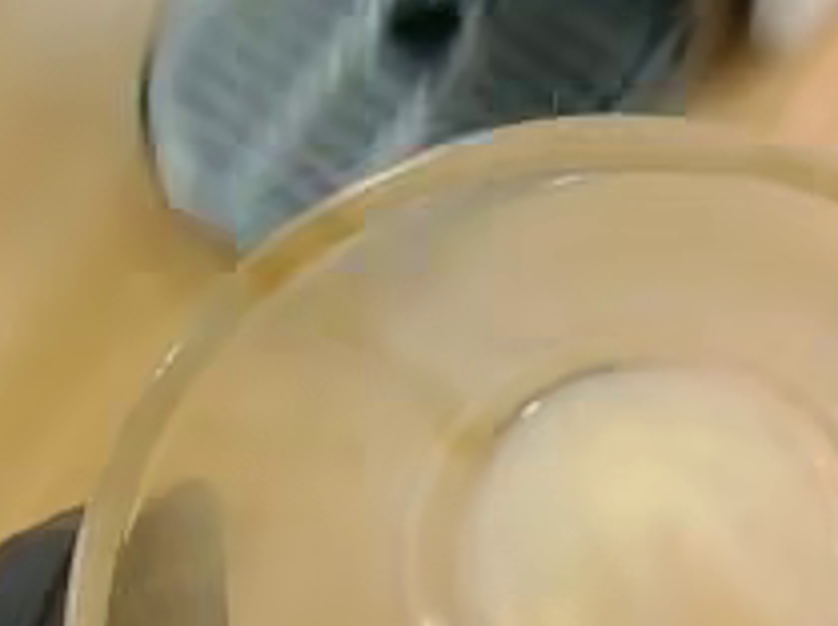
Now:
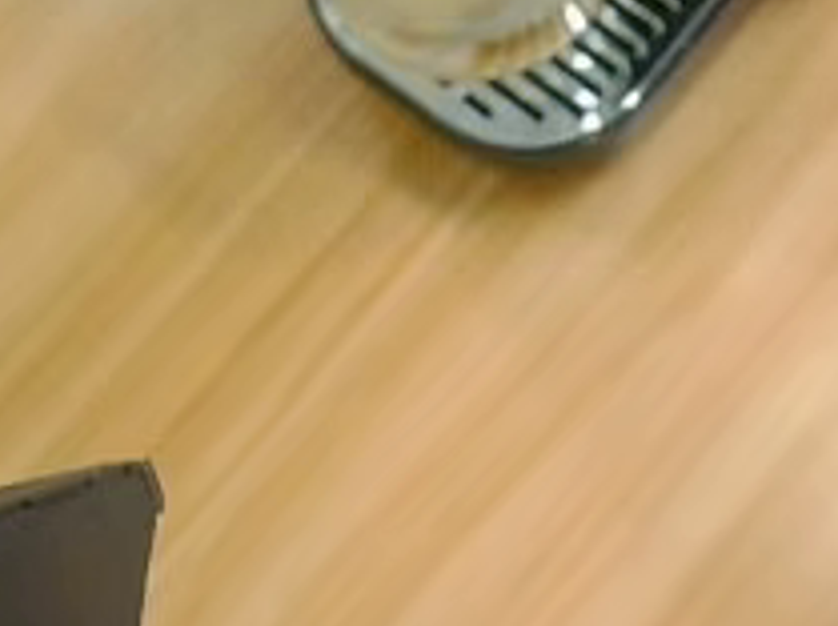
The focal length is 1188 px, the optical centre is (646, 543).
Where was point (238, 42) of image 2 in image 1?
[88, 209]
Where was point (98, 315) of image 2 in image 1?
out of view
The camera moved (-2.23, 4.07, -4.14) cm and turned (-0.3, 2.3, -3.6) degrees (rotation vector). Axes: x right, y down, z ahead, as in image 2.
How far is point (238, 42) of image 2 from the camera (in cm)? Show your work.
Match in image 1: (88, 209)
Lens distortion: small
With the camera's turn undone = (88, 209) rotated by (0.3, -2.3, 3.6) degrees = (51, 159)
Disparity in x = 51 - 238 = -187 px
Pixels from centre = 51 - 646 = -595 px
Depth = (focal length * move right - pixels from centre * move ahead) / disparity = (1188 * (-2.23) - (-595) * (-4.14)) / (-187) = (-2649.24 - 2463.3) / (-187) = -5112.54 / (-187) = 27.3 cm
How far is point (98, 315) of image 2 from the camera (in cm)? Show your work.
Match in image 1: out of view, so can't triangulate
Depth by eye ~ 26.5 cm
